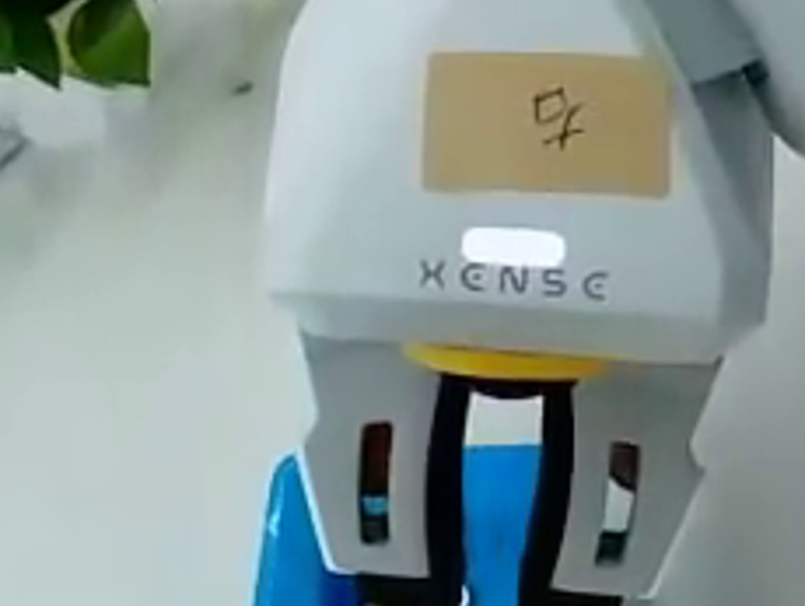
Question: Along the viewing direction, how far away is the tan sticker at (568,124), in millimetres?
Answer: 74 mm

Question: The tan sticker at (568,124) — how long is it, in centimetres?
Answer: 2.6 cm

